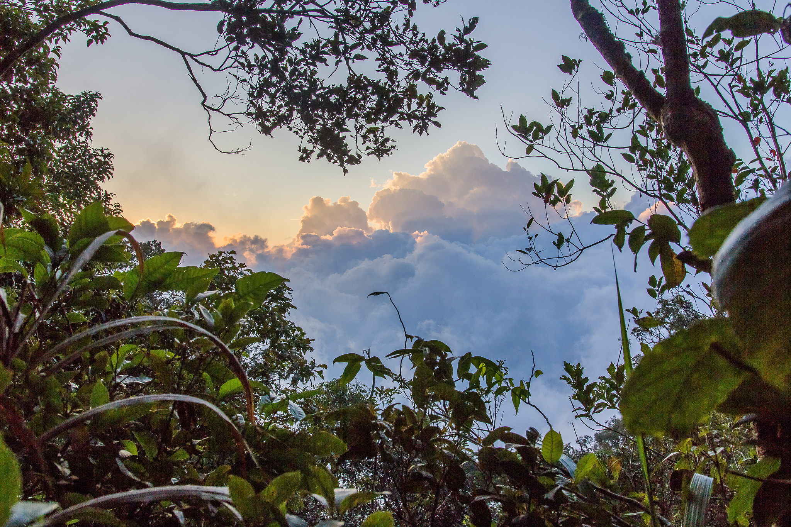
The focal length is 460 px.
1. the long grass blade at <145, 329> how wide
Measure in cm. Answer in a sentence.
I'd say 1.6 centimeters.
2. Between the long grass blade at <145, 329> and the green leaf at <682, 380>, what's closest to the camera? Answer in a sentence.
That would be the green leaf.
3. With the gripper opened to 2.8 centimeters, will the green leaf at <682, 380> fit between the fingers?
no
